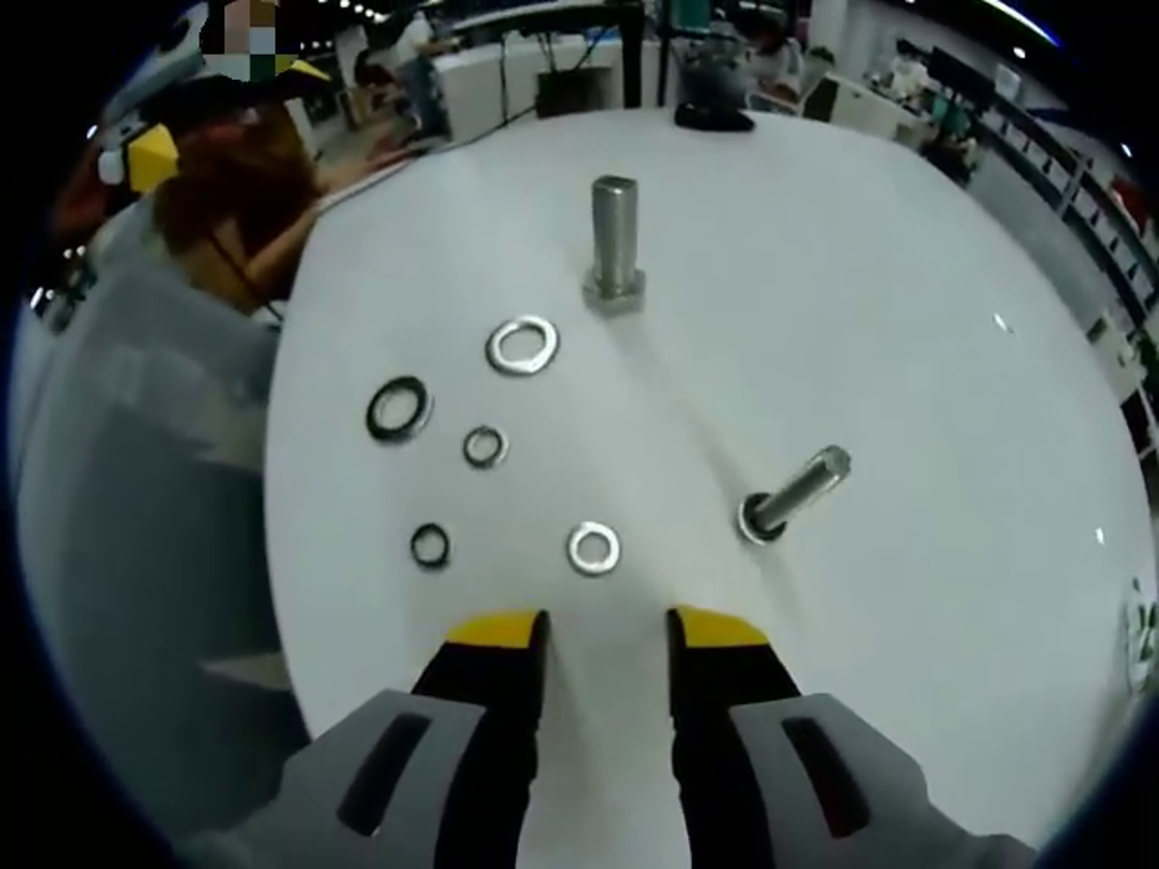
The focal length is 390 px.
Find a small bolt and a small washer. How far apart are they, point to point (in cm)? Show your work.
Small bolt: at (792, 495), depth ≈ 10.3 cm
Small washer: at (593, 545), depth ≈ 13.5 cm
Offset across the image ≈ 6.3 cm
Depth offset = 13.5 - 10.3 = 3.2 cm
Straight-line distance = √(offset across the image² + depth offset²) = √(6.3² + 3.2²) = 7.1 cm
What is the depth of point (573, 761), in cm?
10.0
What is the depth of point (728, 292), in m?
0.191
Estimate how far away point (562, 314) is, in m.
0.186
